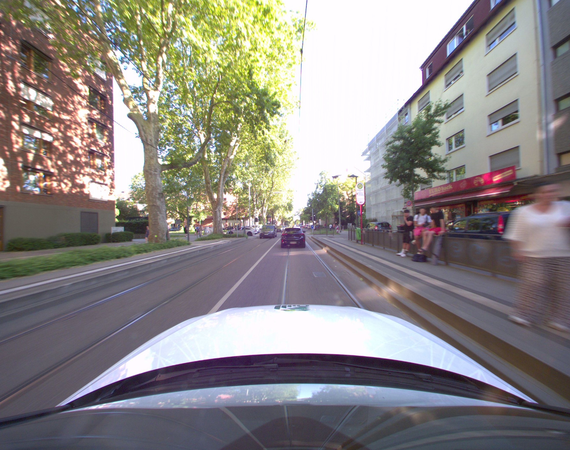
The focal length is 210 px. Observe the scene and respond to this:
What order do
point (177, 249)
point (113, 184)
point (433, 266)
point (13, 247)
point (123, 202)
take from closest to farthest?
point (433, 266) → point (177, 249) → point (13, 247) → point (113, 184) → point (123, 202)

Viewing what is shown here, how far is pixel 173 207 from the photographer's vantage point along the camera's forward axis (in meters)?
13.6

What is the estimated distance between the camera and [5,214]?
14.4m

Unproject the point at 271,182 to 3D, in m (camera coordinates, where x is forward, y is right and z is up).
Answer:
(55.00, -4.40, 10.46)

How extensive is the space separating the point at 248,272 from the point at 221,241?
11784mm

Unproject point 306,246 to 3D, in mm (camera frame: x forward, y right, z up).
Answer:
(14993, 1215, -1603)

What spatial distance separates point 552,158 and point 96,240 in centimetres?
3221

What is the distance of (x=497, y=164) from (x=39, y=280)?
22.6 meters

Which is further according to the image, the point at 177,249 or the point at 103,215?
the point at 103,215

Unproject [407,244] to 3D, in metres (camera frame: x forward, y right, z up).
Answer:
(7.98, 4.43, -0.76)

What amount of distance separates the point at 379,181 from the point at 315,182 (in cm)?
2052

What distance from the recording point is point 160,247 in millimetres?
12160

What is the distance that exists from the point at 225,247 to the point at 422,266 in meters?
12.5

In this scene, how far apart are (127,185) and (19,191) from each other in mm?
48669

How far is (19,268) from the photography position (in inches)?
230

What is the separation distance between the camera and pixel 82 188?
64.9 feet

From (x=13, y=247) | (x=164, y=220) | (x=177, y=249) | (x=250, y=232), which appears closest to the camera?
(x=177, y=249)

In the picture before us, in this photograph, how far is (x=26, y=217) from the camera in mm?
15662

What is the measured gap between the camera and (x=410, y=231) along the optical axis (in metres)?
7.96

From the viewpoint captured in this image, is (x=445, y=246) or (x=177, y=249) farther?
(x=177, y=249)

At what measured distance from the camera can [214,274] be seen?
6849 mm

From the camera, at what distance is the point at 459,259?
229 inches

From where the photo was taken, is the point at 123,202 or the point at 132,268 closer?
the point at 132,268
